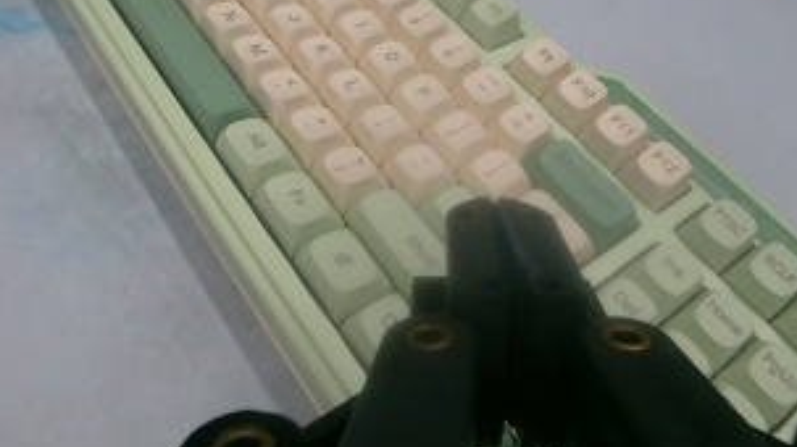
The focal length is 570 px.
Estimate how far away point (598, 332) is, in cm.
7.4
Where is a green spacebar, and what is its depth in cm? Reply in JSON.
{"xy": [206, 90], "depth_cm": 17.4}
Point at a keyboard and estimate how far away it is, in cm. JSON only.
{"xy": [351, 93], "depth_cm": 18.3}
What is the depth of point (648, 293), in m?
0.16
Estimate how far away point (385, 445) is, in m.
0.06
